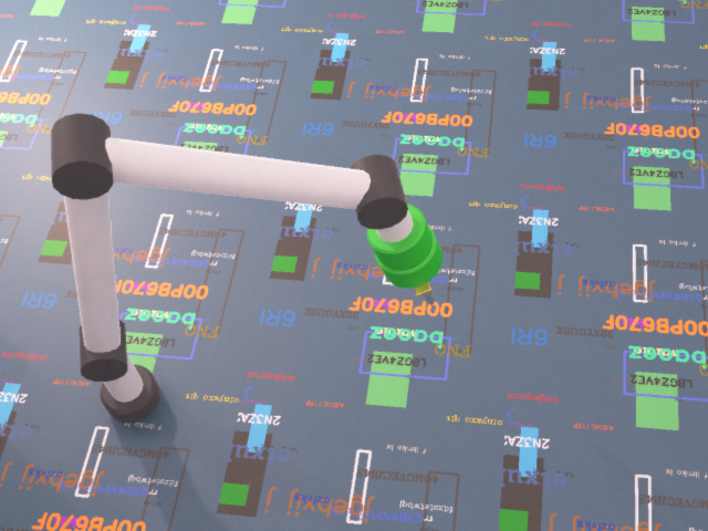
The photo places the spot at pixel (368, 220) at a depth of 111 cm.
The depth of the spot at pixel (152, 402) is 135 cm.
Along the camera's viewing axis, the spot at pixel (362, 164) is 111 cm out.
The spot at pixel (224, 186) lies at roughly 103 cm from the camera.
